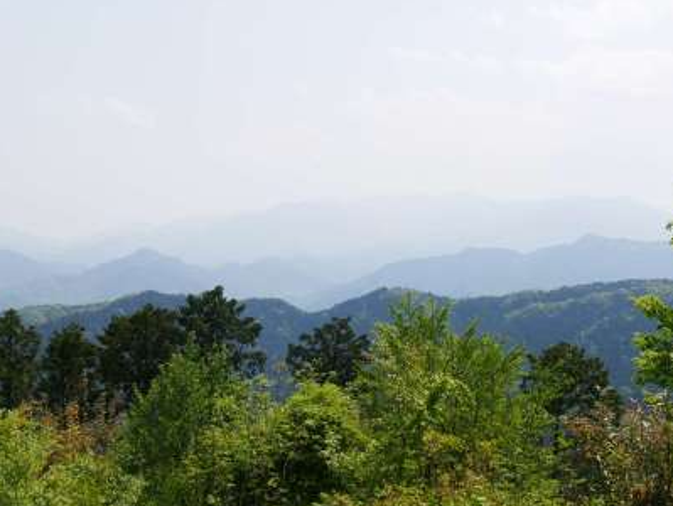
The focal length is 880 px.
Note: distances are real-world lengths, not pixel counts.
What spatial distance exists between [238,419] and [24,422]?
33.7 ft

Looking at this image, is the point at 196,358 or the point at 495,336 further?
the point at 196,358

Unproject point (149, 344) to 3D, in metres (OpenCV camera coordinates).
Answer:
(-14.43, 7.11, 66.84)

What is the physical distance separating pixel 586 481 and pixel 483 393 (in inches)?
669

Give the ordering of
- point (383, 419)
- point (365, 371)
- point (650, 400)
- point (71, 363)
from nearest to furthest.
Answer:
point (650, 400) < point (383, 419) < point (365, 371) < point (71, 363)

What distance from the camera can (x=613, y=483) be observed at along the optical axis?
8841 millimetres

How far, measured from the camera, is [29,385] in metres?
65.6

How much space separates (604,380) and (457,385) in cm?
4083

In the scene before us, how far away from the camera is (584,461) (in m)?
10.5

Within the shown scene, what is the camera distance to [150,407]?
113 ft

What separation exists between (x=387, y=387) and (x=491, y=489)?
866 cm

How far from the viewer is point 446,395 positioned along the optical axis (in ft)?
71.2

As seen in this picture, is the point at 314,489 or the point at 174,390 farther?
the point at 174,390

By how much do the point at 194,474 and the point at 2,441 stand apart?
7.74 m

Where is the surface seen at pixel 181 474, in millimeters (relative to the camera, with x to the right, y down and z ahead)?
(-4486, 6435, 24991)

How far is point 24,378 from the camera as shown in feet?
214

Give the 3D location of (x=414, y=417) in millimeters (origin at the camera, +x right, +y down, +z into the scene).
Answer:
(1707, 3658, 19604)

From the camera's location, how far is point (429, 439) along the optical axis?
16410 millimetres

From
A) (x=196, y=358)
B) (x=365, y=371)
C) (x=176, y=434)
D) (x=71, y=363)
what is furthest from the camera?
(x=71, y=363)

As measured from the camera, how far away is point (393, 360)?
24340mm

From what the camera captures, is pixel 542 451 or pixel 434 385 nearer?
pixel 434 385

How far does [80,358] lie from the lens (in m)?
65.5

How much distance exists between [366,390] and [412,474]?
953 centimetres
